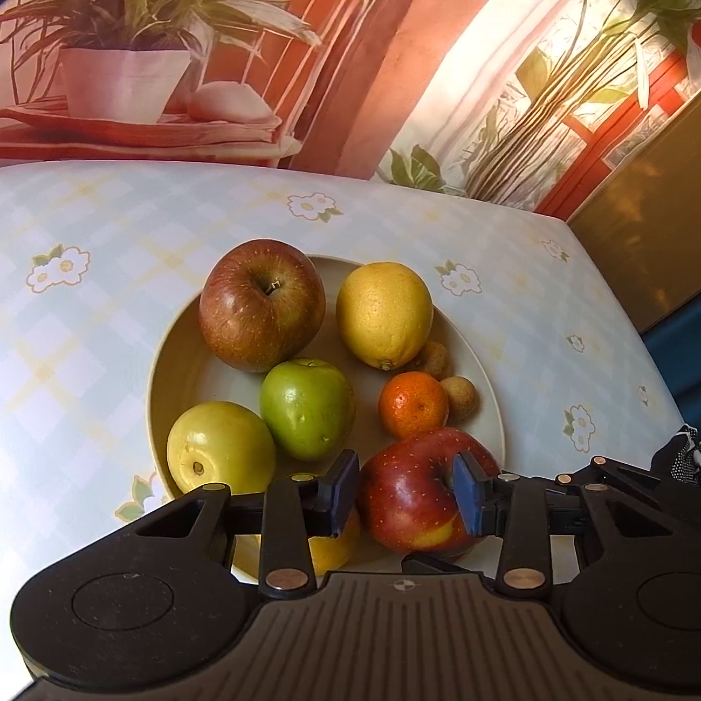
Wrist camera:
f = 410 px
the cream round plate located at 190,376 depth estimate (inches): 6.9
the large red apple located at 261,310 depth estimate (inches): 6.5
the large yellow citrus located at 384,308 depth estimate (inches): 8.2
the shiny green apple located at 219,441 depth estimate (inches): 5.6
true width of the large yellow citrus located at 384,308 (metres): 0.055
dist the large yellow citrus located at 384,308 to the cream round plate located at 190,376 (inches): 4.1
